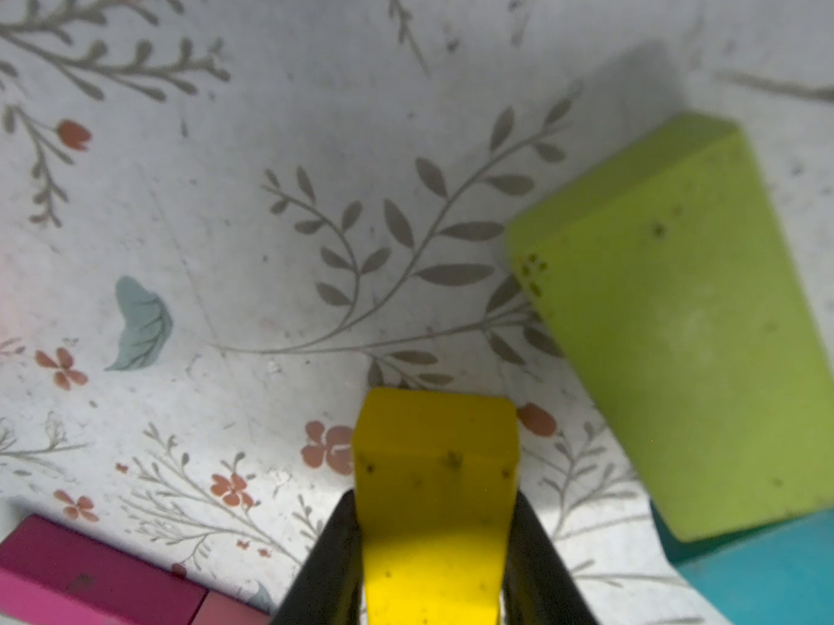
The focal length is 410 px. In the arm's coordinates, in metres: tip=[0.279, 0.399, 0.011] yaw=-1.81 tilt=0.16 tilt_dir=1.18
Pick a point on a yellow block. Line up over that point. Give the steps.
Yellow block: pixel (434, 445)
Going straight down, the gripper lands at: (440, 511)
Gap right in the picture: about 0.001 m
Gap up in the picture: about 0.031 m
Picture right, in the arm's axes = (cos(yaw), sin(yaw)) = (cos(-1.81), sin(-1.81)) = (-0.237, -0.972)
Picture up, in the arm's axes = (-sin(yaw), cos(yaw)) = (0.972, -0.237)
Move = gap right * picture right + gap up * picture up = 0.001 * (-0.237, -0.972) + 0.031 * (0.972, -0.237) = (0.030, -0.008) m
New position = tip + move = (0.279, 0.399) + (0.030, -0.008) = (0.309, 0.391) m
Length of the move = sqrt(0.030^2 + (-0.008)^2) = 0.031 m
Lined up before the move (within 0.02 m)? 0.031 >= 0.02, so no
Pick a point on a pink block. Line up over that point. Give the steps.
Pink block: pixel (64, 583)
Going straight down, the gripper lands at: (440, 511)
Gap right in the picture: about -0.110 m
Gap up in the picture: about -0.039 m
Picture right, in the arm's axes = (cos(yaw), sin(yaw)) = (cos(-1.81), sin(-1.81)) = (-0.237, -0.972)
Picture up, in the arm's axes = (-sin(yaw), cos(yaw)) = (0.972, -0.237)
Move = gap right * picture right + gap up * picture up = -0.110 * (-0.237, -0.972) + (-0.039) * (0.972, -0.237) = (-0.012, 0.116) m
New position = tip + move = (0.279, 0.399) + (-0.012, 0.116) = (0.267, 0.515) m
Length of the move = sqrt((-0.012)^2 + 0.116^2) = 0.117 m
Lined up before the move (within 0.02 m)? 0.117 >= 0.02, so no
